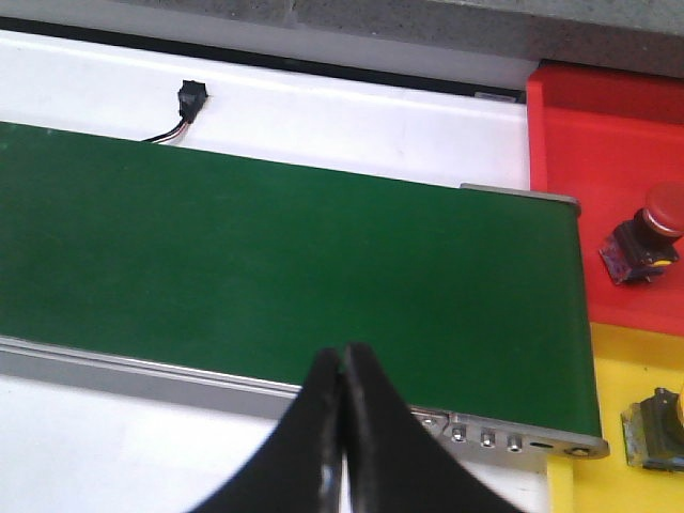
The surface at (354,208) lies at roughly 33.4 centimetres from the camera.
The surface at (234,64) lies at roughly 51.4 centimetres from the camera.
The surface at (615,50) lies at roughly 42.8 centimetres from the camera.
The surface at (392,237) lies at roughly 32.4 centimetres from the camera.
